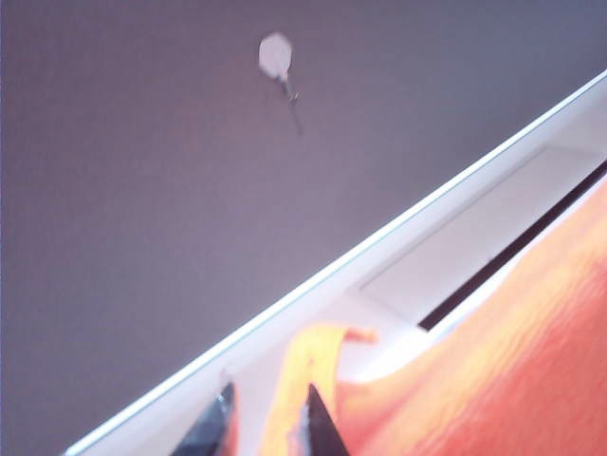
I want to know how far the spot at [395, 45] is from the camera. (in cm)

I'd say 42.2 centimeters.

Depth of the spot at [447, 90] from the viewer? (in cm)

49.3 centimeters from the camera.

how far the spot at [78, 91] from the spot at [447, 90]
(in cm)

Straight line: 38.0 centimeters.

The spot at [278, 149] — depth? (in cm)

Estimated at 38.1 centimeters.

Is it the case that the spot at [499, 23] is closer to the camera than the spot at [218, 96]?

no

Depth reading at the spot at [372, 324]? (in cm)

It's about 42.3 centimeters away.

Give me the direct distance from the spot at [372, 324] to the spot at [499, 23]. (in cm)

The distance is about 38.2 centimeters.

